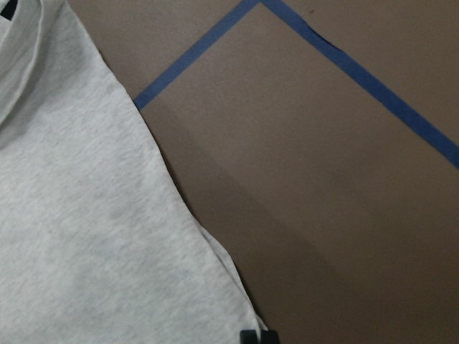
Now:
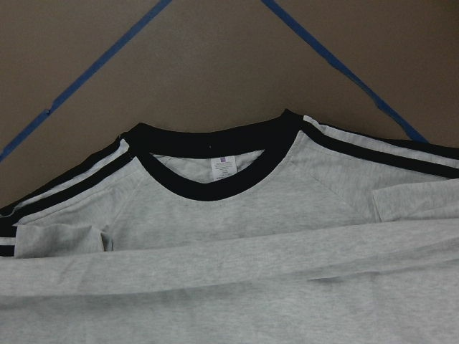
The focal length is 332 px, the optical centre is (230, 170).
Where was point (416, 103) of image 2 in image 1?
out of view
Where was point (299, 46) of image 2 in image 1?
[418, 153]
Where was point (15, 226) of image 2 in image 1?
out of view
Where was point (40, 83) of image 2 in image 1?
out of view
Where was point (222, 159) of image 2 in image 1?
out of view
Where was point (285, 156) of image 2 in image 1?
out of view
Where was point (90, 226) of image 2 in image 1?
out of view
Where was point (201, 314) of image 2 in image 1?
out of view
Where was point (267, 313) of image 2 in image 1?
out of view
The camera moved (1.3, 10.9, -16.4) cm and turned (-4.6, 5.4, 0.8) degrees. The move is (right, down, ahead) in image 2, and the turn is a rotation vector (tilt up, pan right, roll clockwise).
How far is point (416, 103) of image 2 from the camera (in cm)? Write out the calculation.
Match in image 1: out of view, so can't triangulate
Depth ~ 34.0 cm
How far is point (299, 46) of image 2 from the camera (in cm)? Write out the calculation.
Match in image 1: (418, 153)
Lens distortion: small
Corrected for the turn = (418, 153) rotated by (4.6, -5.4, -0.8) degrees = (379, 125)
Parallax in x = 379 - 299 = 80 px
Pixels from centre = 379 - 230 = 149 px
Depth = (focal length * move right - pixels from centre * move ahead) / parallax = (332 * 1.3 - 149 * (-16.4)) / 80 = (431.6 - (-2443.6)) / 80 = 2875.2 / 80 = 35.9 cm
